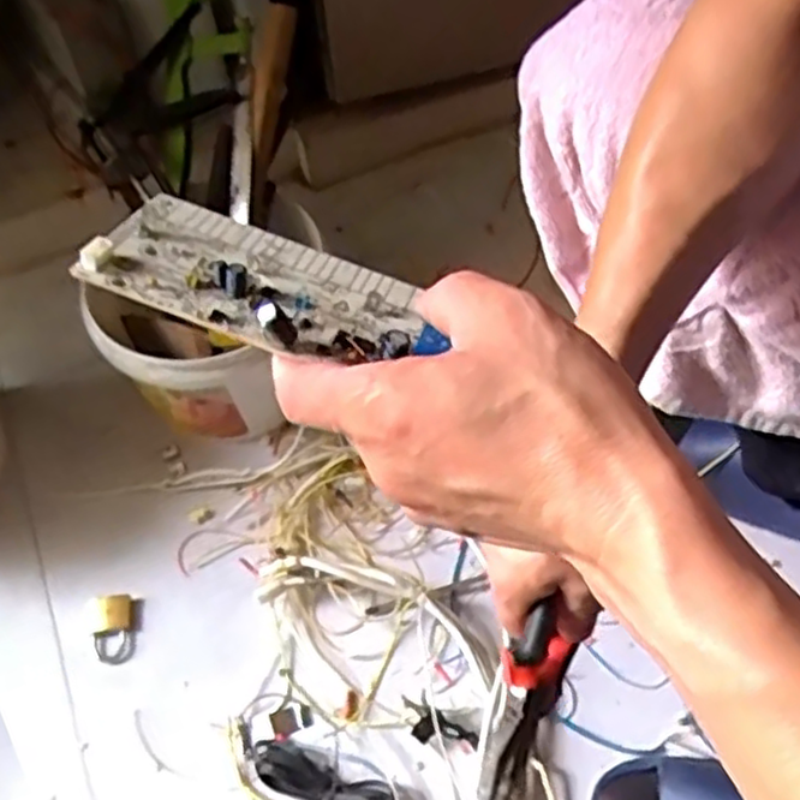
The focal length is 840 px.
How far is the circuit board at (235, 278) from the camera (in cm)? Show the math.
Opposite edges: (113, 233), (441, 352)
True size ≈ 13.6 cm
Size in the image = √((441 - 113)² + (352 - 233)²) = 349 px
Distance = focal length · true size / size in the image = 840 · 13.6 / 349 = 32.7 cm
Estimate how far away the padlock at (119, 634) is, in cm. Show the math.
Opposite edges: (119, 594), (114, 665)
True size ≈ 6.4 cm
Size in the image = √((119 - 114)² + (665 - 594)²) = 71 px
Distance = focal length · true size / size in the image = 840 · 6.4 / 71 = 75.7 cm
